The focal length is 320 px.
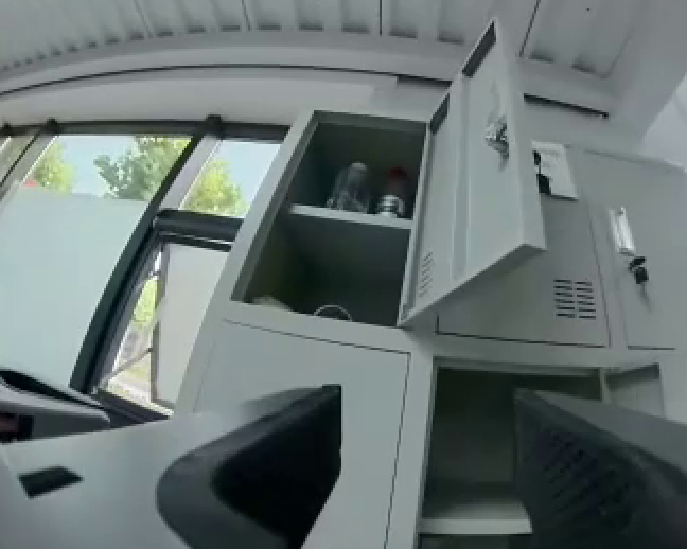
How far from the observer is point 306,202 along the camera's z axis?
655mm

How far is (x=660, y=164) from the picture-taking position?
0.470 metres

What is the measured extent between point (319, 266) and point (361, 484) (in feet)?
1.524

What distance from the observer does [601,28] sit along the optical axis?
90.5 centimetres

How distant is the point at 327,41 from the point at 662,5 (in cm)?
152.6

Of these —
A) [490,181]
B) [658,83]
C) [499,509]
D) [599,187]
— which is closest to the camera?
[490,181]

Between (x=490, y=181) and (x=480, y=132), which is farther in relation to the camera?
(x=480, y=132)

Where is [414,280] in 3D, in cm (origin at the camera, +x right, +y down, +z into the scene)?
(9.5, 1.0, 43.1)

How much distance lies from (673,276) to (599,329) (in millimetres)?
209

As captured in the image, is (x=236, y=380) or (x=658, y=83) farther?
(x=658, y=83)

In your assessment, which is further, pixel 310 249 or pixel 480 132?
pixel 310 249

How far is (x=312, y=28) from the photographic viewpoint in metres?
1.389

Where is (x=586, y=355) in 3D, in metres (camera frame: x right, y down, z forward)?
(0.324, 0.122, 0.358)

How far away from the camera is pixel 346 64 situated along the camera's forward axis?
1337mm

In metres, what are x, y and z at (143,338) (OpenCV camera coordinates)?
(-0.918, 0.298, 1.434)

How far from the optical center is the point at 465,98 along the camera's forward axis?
0.420 meters

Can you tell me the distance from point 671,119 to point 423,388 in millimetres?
2189

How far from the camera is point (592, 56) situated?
3.405 ft

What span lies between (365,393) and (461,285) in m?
0.193

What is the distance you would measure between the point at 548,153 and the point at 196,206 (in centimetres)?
157.0

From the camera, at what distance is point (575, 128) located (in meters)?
1.134

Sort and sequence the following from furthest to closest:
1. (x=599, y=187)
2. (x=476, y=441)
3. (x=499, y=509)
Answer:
(x=476, y=441) > (x=599, y=187) > (x=499, y=509)

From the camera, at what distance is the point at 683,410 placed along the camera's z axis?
8.22 inches
